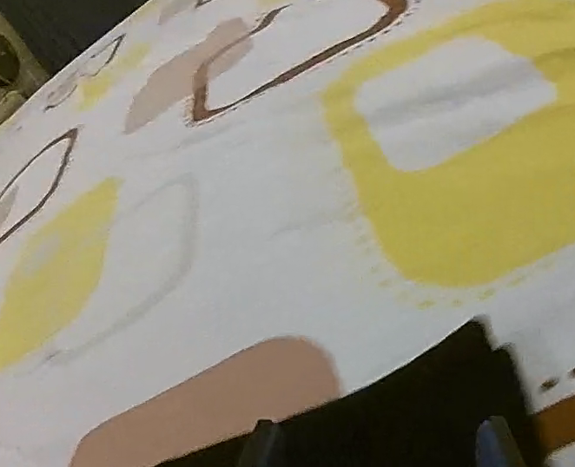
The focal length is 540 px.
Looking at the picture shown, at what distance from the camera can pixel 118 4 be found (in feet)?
8.769

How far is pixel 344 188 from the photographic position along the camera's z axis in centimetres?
30.6

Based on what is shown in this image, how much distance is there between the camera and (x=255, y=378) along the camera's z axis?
24.9cm

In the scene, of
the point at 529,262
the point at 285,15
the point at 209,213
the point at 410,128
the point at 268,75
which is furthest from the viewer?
the point at 285,15

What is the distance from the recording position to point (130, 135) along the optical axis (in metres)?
0.608

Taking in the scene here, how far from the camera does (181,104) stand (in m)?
0.574

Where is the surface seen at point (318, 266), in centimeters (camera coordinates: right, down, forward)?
(1.6, 1.7, 27.6)

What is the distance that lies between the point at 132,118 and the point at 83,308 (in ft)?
1.067

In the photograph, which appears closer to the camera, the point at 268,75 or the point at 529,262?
the point at 529,262

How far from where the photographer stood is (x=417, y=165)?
286 mm

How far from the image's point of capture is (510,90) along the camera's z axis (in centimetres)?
28.8

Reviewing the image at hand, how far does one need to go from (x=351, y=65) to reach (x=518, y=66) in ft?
0.484

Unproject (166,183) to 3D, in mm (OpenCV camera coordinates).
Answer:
(-105, -44, 453)

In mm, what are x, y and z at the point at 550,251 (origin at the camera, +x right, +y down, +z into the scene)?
(108, 6, 204)

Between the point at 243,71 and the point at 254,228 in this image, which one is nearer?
the point at 254,228

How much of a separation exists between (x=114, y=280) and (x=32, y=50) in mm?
2996

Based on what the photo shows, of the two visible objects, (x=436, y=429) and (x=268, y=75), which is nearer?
(x=436, y=429)

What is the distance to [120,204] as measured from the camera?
485 millimetres

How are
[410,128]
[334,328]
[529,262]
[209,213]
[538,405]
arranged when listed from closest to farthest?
[538,405], [529,262], [334,328], [410,128], [209,213]

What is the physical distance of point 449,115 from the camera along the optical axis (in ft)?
0.987

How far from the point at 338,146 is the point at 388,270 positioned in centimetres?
12.0

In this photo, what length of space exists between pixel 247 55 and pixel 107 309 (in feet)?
1.053

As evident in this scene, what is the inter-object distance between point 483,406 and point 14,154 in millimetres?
1130
